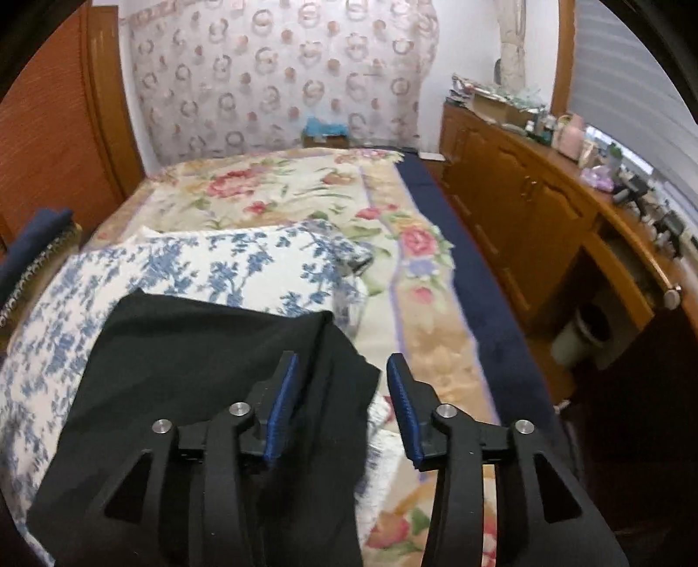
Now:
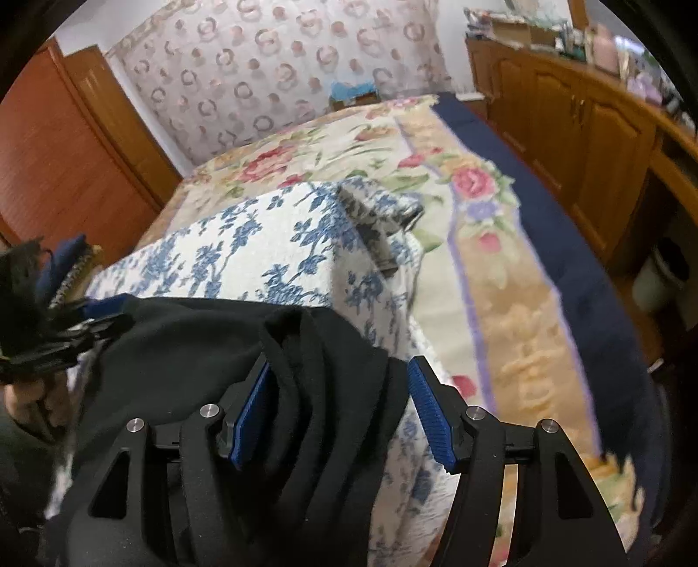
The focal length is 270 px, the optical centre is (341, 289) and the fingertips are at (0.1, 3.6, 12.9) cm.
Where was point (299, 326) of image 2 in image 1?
[324, 329]
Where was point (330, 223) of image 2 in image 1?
[330, 270]
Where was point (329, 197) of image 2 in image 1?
[328, 250]
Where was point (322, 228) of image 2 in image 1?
[325, 273]
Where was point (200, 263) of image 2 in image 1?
[216, 276]
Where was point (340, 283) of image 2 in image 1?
[336, 313]
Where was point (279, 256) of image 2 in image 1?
[292, 286]
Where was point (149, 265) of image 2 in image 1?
[152, 264]
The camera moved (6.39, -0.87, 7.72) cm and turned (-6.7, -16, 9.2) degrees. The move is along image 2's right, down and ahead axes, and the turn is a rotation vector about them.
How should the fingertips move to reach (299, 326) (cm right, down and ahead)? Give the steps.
In image 1: (324, 329)
Lens distortion: small
With the camera's turn undone = (324, 329) rotated by (6.7, 16, -9.2) degrees = (404, 294)
Parallax in x = 404 - 299 = 105 px
Pixels from centre = 404 - 341 = 63 px
Depth = (focal length × move right - pixels from centre × move ahead) / parallax = (270 × 6.39 - 63 × 7.72) / 105 = (1725.3 - 486.36) / 105 = 1238.94 / 105 = 11.8 cm
Right of the camera = (x - centre x) × depth / focal length = (299 - 341) × 11.8 / 270 = -1.8 cm
Down from the camera = (y - centre y) × depth / focal length = (326 - 289) × 11.8 / 270 = 1.6 cm
Offset = (right, down, depth) - fingertips = (-1.8, 1.6, 11.8) - (0.1, 3.6, 12.9) = (-1.9, -2.0, -1.1) cm
Between the fingers? no
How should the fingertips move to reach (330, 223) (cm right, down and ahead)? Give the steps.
In image 1: (330, 270)
Lens distortion: small
With the camera's turn undone = (330, 270) rotated by (6.7, 16, -9.2) degrees = (401, 233)
Parallax in x = 401 - 330 = 71 px
Pixels from centre = 401 - 341 = 60 px
Depth = (focal length × move right - pixels from centre × move ahead) / parallax = (270 × 6.39 - 60 × 7.72) / 71 = (1725.3 - 463.2) / 71 = 1262.1 / 71 = 17.8 cm
Right of the camera = (x - centre x) × depth / focal length = (330 - 341) × 17.8 / 270 = -0.7 cm
Down from the camera = (y - centre y) × depth / focal length = (223 - 289) × 17.8 / 270 = -4.4 cm
Offset = (right, down, depth) - fingertips = (-0.7, -4.4, 17.8) - (0.1, 3.6, 12.9) = (-0.8, -8.0, 4.9) cm
Between the fingers? no
